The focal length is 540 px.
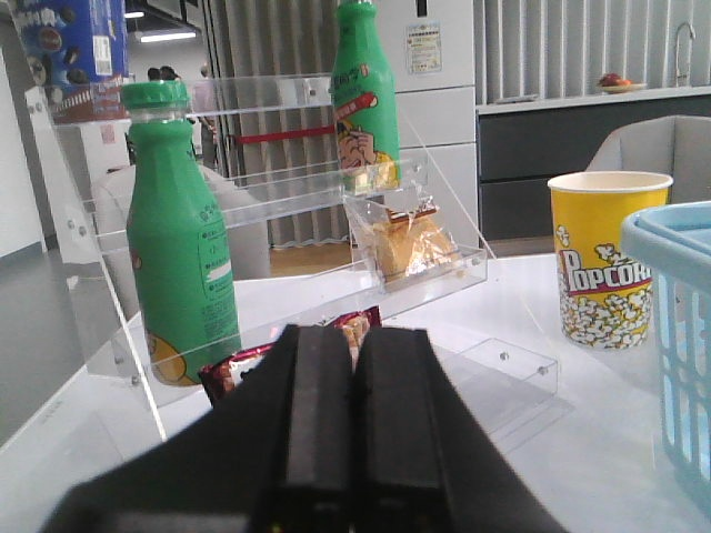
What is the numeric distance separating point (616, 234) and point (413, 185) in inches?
8.17

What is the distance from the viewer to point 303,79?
0.571 meters

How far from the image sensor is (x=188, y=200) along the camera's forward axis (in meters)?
0.365

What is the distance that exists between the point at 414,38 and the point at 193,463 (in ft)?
11.360

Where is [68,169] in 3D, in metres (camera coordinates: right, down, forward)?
(-0.214, -0.054, 0.408)

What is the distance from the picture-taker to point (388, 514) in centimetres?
7.0

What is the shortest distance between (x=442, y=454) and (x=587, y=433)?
44.1 centimetres

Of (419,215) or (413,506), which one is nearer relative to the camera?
(413,506)

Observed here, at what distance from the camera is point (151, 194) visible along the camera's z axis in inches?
14.25

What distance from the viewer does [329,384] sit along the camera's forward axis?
0.095m

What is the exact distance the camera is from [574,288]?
0.590 m

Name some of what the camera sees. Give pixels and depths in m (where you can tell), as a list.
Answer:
- maroon-edged snack bag (239, 371)
- bread (406, 245): 0.503 m
- popcorn cup (607, 261): 0.560 m

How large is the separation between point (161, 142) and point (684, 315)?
34.5 cm

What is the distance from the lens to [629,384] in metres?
0.522

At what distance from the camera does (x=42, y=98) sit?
1.463 feet

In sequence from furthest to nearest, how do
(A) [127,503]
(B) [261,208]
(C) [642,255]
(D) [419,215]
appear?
(D) [419,215], (B) [261,208], (C) [642,255], (A) [127,503]

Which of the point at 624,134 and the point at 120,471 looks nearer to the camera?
the point at 120,471

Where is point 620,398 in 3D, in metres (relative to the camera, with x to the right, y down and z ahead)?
(0.242, 0.143, 0.503)
